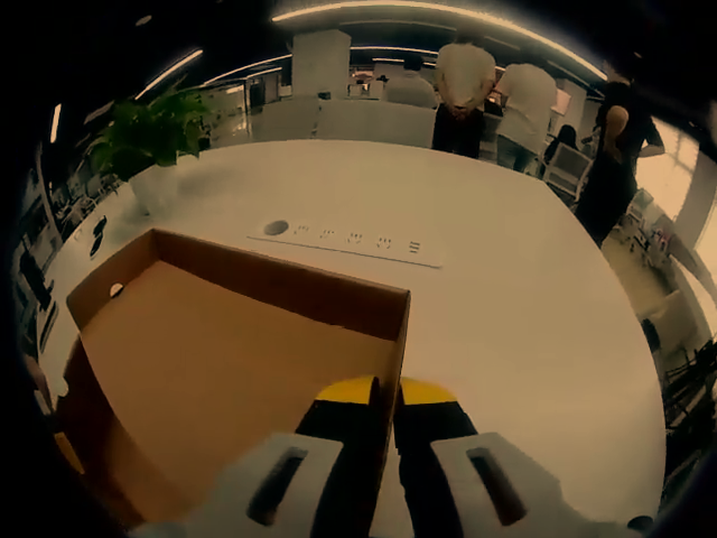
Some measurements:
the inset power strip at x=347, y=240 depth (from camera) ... 33 cm
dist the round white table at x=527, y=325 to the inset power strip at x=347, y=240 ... 26 cm
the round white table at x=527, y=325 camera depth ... 24 cm
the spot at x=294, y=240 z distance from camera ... 32 cm
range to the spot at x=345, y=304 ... 15 cm
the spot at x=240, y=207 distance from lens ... 39 cm
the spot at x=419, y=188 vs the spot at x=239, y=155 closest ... the spot at x=419, y=188
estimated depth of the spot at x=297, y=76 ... 341 cm
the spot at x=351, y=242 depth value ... 33 cm
